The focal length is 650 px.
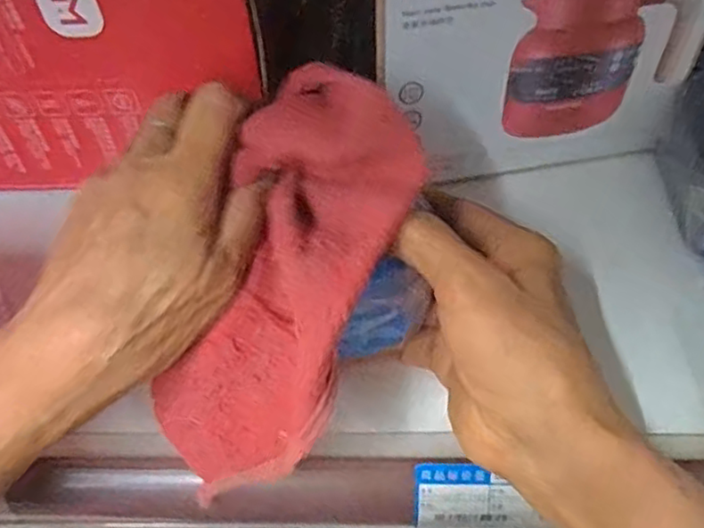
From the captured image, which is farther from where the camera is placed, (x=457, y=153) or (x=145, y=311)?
(x=457, y=153)

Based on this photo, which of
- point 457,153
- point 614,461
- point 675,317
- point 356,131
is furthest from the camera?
point 457,153

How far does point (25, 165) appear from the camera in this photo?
37.2 cm

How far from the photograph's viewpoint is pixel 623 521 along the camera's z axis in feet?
0.70

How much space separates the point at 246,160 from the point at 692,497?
20.1 centimetres

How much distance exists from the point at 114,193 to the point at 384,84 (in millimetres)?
143

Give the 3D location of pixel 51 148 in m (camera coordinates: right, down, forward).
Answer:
(-0.169, -0.065, 0.365)

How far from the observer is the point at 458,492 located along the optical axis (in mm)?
278

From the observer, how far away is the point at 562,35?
31.6cm

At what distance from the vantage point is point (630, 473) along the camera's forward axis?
213mm

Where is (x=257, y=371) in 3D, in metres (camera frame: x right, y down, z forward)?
(-0.038, 0.043, 0.261)

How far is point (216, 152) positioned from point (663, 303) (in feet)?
0.75

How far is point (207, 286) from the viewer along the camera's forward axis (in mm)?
242

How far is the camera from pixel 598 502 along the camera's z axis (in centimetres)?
21.6

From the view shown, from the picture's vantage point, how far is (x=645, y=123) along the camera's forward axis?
36.5cm

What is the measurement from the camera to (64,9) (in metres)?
0.30

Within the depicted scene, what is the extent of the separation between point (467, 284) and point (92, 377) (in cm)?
13.6

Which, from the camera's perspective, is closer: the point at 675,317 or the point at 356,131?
the point at 356,131

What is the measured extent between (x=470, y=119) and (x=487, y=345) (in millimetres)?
164

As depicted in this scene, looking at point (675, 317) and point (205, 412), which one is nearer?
point (205, 412)

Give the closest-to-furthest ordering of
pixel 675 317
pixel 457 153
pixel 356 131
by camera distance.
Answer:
pixel 356 131
pixel 675 317
pixel 457 153

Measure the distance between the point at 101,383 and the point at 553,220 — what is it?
0.24m

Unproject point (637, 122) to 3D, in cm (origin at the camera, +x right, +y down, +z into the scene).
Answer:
(16.0, -7.9, 36.4)
